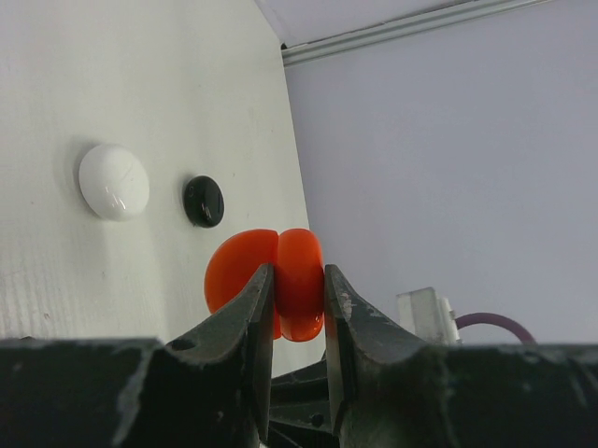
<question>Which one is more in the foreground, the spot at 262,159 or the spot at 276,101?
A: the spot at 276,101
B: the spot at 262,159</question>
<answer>B: the spot at 262,159</answer>
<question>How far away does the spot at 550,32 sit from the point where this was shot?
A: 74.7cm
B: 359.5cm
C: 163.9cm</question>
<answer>A: 74.7cm</answer>
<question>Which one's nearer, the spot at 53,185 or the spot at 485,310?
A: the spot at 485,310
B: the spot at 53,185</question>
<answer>B: the spot at 53,185</answer>
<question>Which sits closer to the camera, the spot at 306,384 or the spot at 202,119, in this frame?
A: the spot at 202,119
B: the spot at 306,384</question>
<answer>B: the spot at 306,384</answer>
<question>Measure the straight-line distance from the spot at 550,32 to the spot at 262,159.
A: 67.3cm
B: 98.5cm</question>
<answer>A: 67.3cm</answer>
